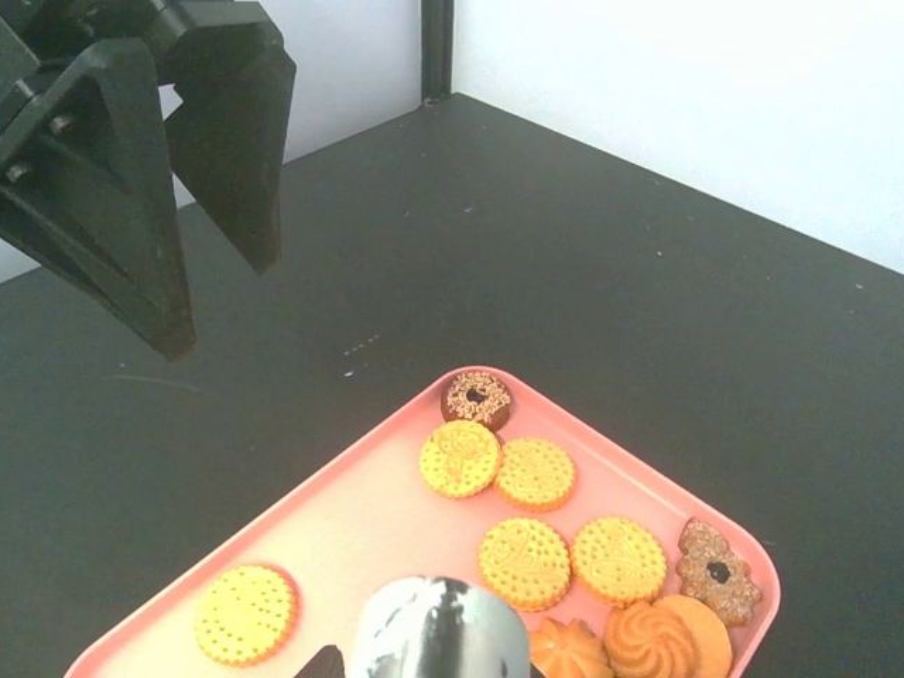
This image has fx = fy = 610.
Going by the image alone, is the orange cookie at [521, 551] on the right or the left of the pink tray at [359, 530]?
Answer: right
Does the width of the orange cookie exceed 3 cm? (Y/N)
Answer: Y
